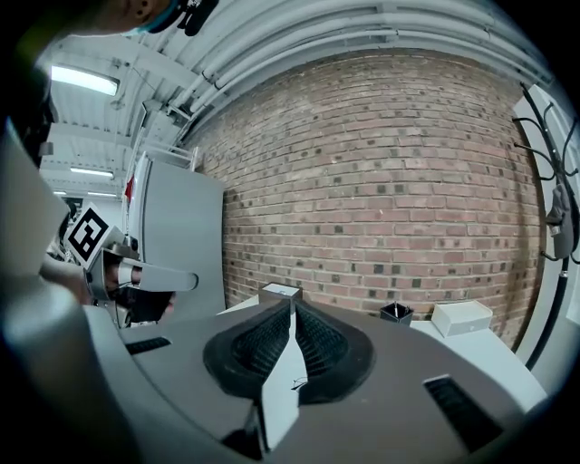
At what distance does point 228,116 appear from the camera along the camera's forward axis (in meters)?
1.04

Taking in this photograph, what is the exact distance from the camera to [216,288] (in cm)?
83.4

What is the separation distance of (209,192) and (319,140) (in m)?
0.74

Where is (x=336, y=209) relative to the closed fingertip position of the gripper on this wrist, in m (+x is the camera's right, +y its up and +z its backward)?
(0.211, 0.162, -0.519)

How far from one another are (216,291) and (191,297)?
18.2cm

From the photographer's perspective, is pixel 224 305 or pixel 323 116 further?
pixel 224 305

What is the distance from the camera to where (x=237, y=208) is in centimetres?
92.0

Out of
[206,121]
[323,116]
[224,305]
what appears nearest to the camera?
[323,116]

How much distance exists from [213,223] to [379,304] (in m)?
1.05

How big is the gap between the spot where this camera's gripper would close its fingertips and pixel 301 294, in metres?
0.65

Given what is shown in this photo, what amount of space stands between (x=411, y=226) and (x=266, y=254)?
0.76m

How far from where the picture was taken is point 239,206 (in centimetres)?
91.3

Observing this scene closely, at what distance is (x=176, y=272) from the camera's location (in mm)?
141

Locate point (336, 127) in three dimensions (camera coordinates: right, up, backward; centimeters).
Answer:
(23.1, 56.7, -60.9)

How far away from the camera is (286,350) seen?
371mm

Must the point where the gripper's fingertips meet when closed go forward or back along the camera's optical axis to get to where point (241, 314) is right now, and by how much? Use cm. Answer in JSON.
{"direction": "back", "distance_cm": 2.8}

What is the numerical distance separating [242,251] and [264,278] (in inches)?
9.62

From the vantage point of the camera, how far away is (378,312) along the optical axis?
1.733 feet

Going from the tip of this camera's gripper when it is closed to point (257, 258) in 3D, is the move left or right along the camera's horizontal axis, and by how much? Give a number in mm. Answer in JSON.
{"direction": "left", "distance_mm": 218}

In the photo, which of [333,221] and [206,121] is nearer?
[333,221]

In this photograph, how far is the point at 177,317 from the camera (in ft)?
1.87

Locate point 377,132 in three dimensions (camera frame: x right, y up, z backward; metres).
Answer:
(0.412, 0.493, -0.520)

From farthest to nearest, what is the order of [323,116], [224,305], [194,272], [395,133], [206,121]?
[206,121] > [224,305] > [194,272] > [323,116] > [395,133]

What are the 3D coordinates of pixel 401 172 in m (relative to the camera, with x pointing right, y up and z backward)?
(0.483, 0.269, -0.487)

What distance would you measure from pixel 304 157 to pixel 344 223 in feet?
1.38

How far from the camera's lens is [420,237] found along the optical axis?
1.509ft

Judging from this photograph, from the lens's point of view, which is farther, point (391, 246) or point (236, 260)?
point (236, 260)
